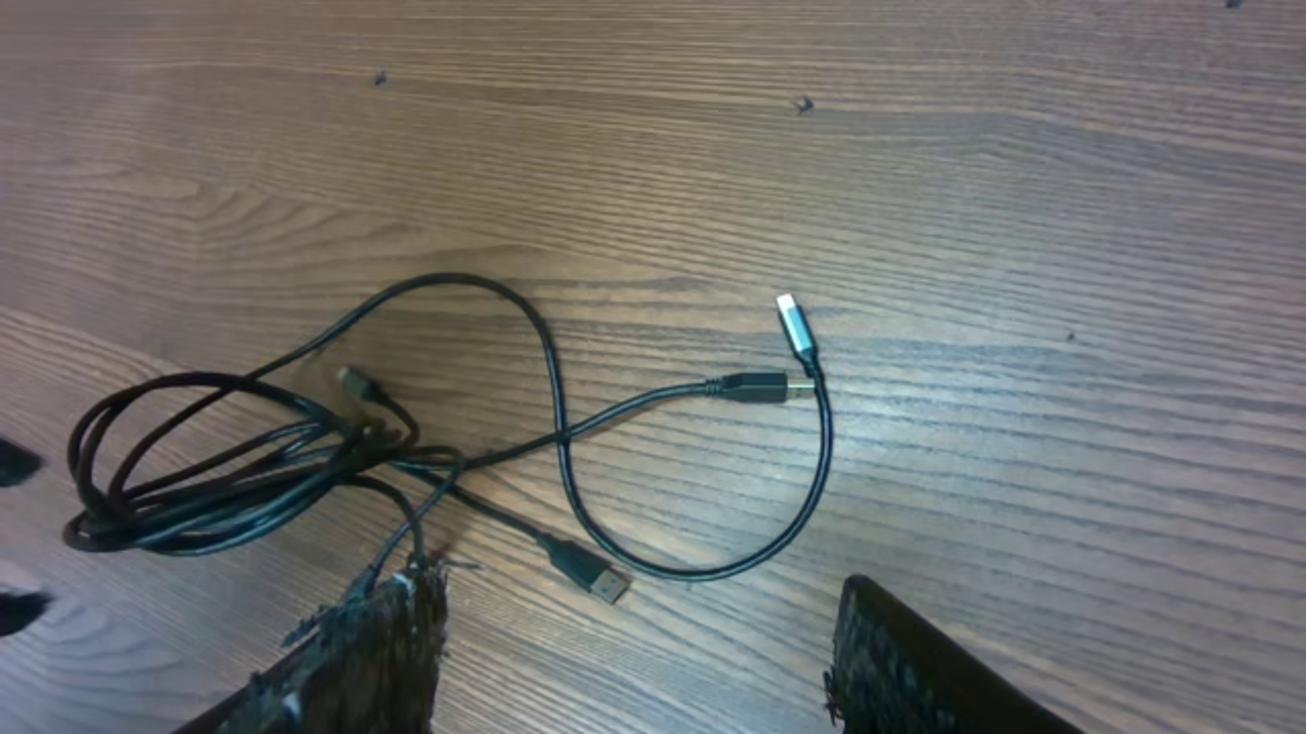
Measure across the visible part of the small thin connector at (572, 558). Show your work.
Actual size ≈ 4.8 cm
Opposite edges: (541, 536), (623, 594)
Size in the image = √((623 − 541)² + (594 − 536)²) = 100 px
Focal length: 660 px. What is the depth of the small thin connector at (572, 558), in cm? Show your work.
Distance = focal length × actual size ÷ size in the image = 660 × 4.8 ÷ 100 = 31.7 cm
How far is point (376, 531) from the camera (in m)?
0.362
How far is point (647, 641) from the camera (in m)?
0.305
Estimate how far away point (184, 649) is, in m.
0.390
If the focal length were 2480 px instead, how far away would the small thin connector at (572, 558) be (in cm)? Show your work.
Distance = focal length × actual size ÷ size in the image = 2480 × 4.8 ÷ 100 = 119.0 cm
